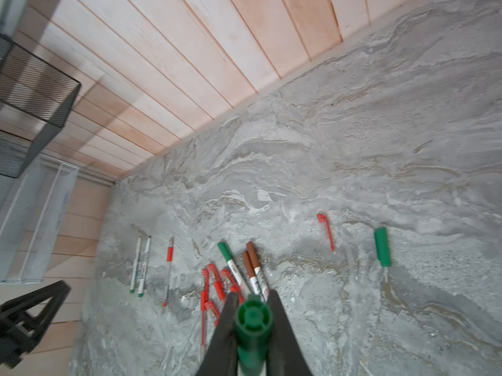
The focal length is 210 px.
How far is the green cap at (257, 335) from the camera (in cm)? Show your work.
Real size ≈ 1.2 cm
Edge pixels: (236, 335), (271, 335)
Size in pixels = 271 - 236 = 35 px
Depth = focal length · real size / size in pixels = 210 · 1.2 / 35 = 7.2 cm
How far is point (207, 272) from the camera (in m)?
0.407
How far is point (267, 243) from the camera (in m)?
0.356
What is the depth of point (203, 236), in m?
0.450
